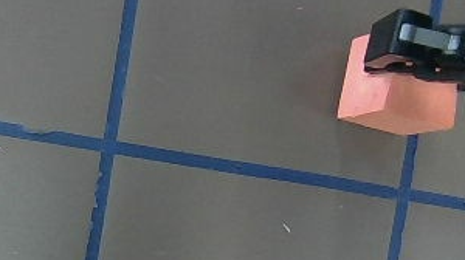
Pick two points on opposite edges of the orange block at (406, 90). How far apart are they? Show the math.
True size ≈ 7.7 cm
Edge pixels: (346, 76), (455, 103)
Apparent size = √((455 − 346)² + (103 − 76)²) = 112 px
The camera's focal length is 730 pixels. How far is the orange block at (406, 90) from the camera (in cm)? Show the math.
Depth = focal length × true size / apparent size = 730 × 7.7 / 112 = 50.2 cm
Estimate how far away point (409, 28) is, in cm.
41.0
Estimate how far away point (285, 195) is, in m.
0.556
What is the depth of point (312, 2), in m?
0.550
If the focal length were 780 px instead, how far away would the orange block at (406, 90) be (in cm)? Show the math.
Depth = focal length × true size / apparent size = 780 × 7.7 / 112 = 53.6 cm
